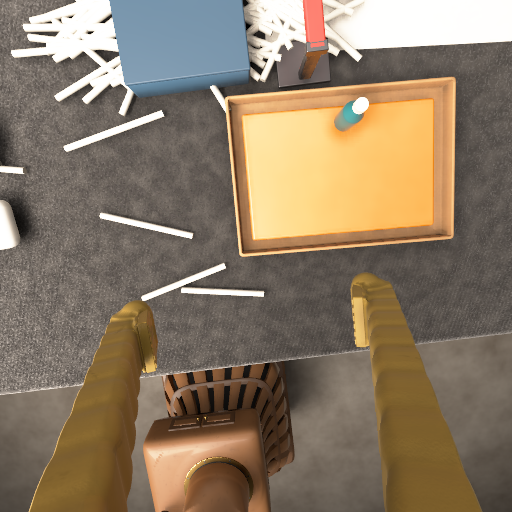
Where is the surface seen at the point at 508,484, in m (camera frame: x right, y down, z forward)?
(1.441, 1.304, 1.785)

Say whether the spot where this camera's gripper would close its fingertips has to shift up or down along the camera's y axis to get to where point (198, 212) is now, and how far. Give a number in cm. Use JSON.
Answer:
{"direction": "up", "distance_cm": 15.5}

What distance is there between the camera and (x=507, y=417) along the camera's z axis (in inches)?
67.68

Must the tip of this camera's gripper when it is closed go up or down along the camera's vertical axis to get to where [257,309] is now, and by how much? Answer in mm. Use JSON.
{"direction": "down", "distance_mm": 105}

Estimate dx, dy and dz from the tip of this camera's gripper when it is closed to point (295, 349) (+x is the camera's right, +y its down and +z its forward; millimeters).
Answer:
(113, 221, 648)

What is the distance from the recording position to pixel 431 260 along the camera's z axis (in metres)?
0.842

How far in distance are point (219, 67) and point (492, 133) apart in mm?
695

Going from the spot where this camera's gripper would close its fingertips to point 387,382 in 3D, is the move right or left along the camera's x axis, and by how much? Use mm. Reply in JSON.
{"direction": "right", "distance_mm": 46}

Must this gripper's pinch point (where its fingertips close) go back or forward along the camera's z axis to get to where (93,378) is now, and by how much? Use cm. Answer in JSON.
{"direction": "back", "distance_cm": 9.7}

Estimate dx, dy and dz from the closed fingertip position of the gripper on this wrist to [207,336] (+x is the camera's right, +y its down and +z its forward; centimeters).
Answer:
(-13.2, 18.2, 63.9)

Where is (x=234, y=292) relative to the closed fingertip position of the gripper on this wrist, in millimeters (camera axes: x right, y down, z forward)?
(-55, 56, 604)

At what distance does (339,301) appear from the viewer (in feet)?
2.813

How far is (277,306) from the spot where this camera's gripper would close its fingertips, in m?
0.638

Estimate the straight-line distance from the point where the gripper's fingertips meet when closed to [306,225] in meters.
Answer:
0.595

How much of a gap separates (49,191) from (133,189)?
8.47 inches

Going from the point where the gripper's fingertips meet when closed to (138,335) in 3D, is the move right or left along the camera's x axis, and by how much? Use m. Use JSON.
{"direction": "left", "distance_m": 0.068}

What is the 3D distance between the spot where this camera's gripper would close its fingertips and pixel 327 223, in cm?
61.0

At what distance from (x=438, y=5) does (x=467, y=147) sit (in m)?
0.340

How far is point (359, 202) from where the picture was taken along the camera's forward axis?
790 mm

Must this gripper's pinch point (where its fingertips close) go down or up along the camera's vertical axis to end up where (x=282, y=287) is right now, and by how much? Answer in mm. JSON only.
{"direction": "down", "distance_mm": 44}
